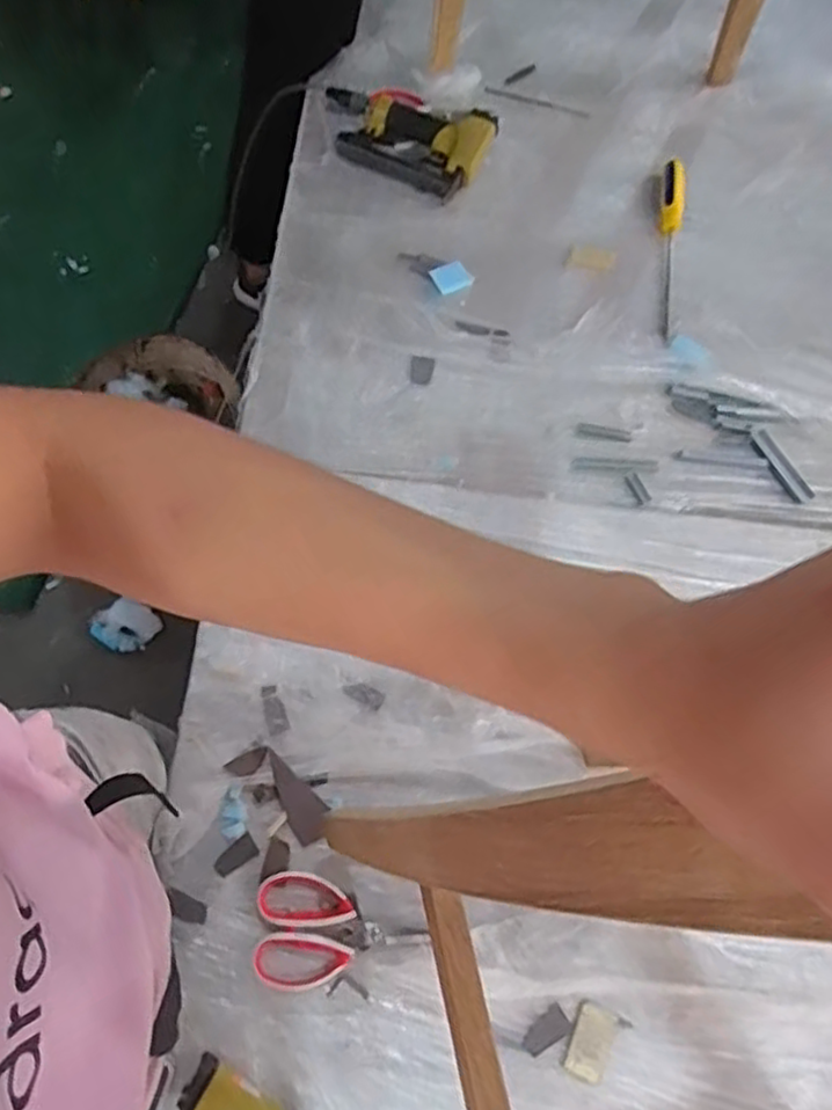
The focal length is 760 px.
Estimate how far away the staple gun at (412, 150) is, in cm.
106.1
